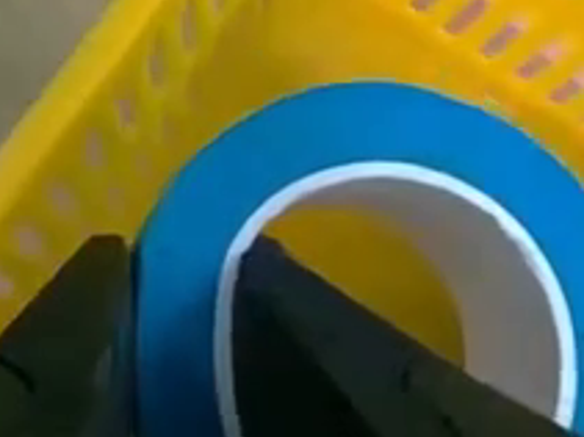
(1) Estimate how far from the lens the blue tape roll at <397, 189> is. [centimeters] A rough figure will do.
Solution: The depth is 11 cm.
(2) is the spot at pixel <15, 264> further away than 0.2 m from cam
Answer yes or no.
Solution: No.
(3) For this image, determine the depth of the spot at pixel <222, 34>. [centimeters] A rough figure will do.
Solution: The spot at pixel <222, 34> sits about 15 cm away.
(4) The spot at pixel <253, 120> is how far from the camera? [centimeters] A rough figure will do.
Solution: The camera is 10 cm from the spot at pixel <253, 120>.
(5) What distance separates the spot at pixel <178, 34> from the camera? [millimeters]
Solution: Depth: 119 mm.
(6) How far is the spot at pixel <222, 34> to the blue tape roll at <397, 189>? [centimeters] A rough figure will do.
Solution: The distance is about 6 cm.
